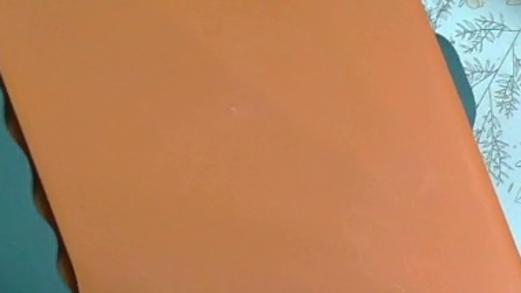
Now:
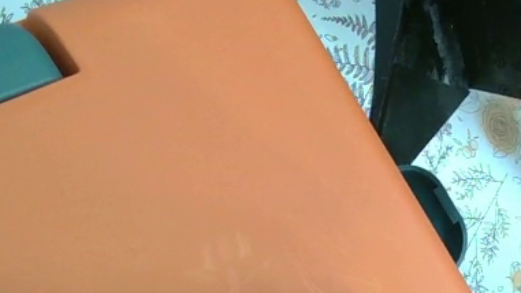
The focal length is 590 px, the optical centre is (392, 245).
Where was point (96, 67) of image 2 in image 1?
out of view
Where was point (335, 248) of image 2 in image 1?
[166, 20]
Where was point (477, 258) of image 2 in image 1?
[493, 112]
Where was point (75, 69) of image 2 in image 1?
out of view
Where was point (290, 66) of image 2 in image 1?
out of view
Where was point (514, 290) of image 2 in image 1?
out of view
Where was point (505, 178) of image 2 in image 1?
out of view
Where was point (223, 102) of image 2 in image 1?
out of view
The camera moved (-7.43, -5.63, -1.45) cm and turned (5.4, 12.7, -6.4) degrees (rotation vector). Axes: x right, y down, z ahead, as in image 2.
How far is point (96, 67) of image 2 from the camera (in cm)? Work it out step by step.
In image 1: out of view, so can't triangulate
Estimated depth ~ 13.3 cm
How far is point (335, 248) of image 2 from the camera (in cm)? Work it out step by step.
In image 1: (166, 20)
Lens distortion: small
Without the rotation = (166, 20) rotated by (-5.4, -12.7, 6.4) degrees = (38, 27)
Shift in x = 38 - 335 = -297 px
Pixels from centre = 38 - 392 = -354 px
Depth = (focal length * move right - pixels from centre * move ahead) / shift = (590 * (-7.43) - (-354) * (-1.45)) / (-297) = (-4383.7 - 513.3) / (-297) = -4897 / (-297) = 16.5 cm
